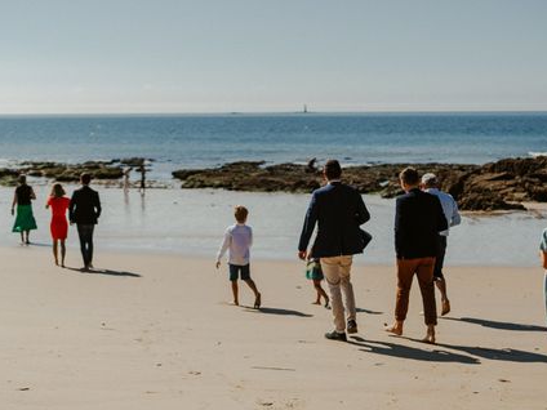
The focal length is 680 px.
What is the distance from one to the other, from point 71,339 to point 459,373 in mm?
3753

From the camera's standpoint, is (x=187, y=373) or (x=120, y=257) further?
(x=120, y=257)

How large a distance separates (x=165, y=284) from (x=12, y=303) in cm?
282

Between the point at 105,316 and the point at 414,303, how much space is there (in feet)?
14.3

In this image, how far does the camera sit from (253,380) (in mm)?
5785

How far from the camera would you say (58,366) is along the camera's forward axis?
231 inches

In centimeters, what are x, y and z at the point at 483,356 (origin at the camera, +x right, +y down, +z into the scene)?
(207, 149, 706)

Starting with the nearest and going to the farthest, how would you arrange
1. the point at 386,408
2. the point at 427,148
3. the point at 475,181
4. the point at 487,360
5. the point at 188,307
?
the point at 386,408 < the point at 487,360 < the point at 188,307 < the point at 475,181 < the point at 427,148

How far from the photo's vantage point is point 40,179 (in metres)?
39.1

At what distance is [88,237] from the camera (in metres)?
12.6

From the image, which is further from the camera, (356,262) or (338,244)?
(356,262)

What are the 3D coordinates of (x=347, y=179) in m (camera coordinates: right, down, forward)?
(3.95, -1.36, 37.06)

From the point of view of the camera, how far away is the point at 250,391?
18.0 ft

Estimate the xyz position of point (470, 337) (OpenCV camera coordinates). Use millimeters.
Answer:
(2218, 1490, 8051)

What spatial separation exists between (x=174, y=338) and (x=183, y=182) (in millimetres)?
30685

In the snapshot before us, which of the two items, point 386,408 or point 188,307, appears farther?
point 188,307

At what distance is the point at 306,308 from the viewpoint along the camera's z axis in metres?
9.58

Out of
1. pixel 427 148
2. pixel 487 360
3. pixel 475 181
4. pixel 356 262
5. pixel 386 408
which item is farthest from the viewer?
pixel 427 148

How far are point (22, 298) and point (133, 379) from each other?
4366mm

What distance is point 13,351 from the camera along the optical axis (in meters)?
6.32

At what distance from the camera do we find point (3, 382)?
534cm

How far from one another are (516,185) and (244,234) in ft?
74.4

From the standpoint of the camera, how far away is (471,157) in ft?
200
